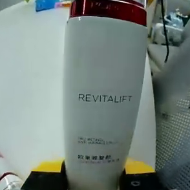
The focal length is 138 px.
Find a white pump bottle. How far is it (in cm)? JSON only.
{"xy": [104, 89], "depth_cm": 5.7}
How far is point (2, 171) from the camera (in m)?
0.086
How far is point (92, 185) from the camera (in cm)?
7.7
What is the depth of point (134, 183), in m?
0.069
